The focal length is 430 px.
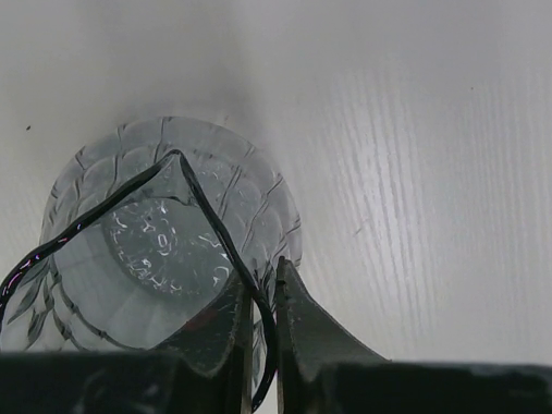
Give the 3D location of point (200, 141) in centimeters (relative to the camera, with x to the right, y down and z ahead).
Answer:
(-3.3, -2.9, 18.9)

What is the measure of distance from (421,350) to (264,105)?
14.9 cm

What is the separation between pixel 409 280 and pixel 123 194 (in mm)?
142

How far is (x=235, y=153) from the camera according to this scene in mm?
190

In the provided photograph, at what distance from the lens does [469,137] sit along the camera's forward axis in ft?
0.625

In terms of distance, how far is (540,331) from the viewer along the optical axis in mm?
219

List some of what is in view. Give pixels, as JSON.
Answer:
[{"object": "clear cup", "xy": [148, 240]}]

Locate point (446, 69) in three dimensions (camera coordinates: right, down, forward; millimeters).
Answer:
(74, -59, 182)

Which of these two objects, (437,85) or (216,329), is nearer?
(216,329)

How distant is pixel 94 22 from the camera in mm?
179

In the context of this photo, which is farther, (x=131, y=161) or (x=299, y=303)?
(x=131, y=161)

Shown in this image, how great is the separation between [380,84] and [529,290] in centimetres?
12.9

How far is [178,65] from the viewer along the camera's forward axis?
183 mm

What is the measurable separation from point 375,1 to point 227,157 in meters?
0.090

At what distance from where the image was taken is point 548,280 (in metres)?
0.210

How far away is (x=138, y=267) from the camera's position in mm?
195

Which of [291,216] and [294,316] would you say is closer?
[294,316]

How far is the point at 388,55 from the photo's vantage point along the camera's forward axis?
7.13 inches
